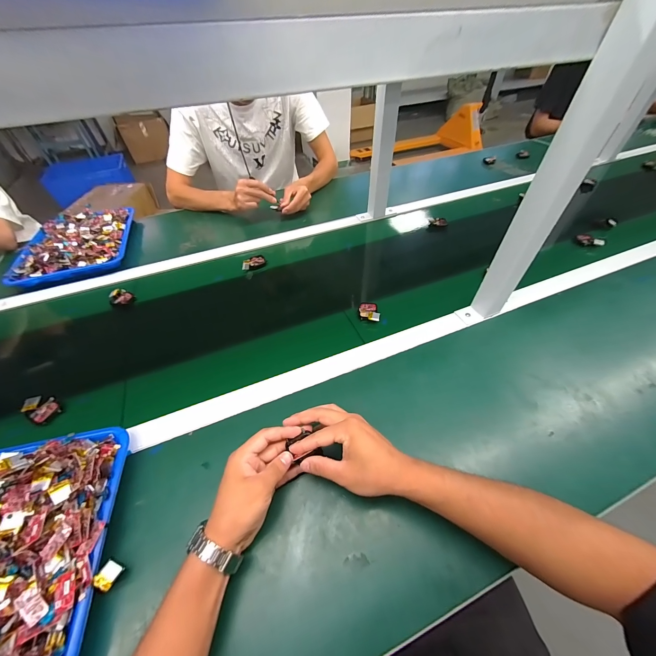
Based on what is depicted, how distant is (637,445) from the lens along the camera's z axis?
1.214 feet

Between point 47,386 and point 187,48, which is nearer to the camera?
point 187,48

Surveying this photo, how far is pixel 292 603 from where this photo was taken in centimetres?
28.8

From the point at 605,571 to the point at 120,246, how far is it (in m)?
0.960

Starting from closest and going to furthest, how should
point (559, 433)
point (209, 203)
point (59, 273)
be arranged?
point (559, 433) → point (59, 273) → point (209, 203)

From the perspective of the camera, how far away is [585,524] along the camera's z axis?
262 millimetres

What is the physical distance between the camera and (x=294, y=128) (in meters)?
0.896

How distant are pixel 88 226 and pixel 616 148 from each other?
5.244ft

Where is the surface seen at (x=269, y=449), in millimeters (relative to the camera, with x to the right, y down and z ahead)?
(-72, 150, 339)

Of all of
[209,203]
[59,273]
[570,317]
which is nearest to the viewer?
[570,317]

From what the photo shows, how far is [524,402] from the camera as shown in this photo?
0.416 metres

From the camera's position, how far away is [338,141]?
234.0cm

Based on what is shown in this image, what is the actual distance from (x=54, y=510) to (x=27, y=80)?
406mm

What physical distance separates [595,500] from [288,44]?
1.831 ft

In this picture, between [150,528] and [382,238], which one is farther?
[382,238]

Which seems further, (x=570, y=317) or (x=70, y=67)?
(x=570, y=317)

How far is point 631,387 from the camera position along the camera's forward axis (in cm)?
41.9

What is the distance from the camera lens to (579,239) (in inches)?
26.20

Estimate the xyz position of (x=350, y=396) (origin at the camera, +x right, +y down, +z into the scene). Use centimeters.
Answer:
(3.6, 11.0, 44.2)

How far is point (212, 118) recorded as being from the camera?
2.607ft

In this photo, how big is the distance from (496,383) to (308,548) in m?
0.361

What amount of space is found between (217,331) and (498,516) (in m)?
0.739

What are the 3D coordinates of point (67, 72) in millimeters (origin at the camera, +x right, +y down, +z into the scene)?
(-157, -155, 167)
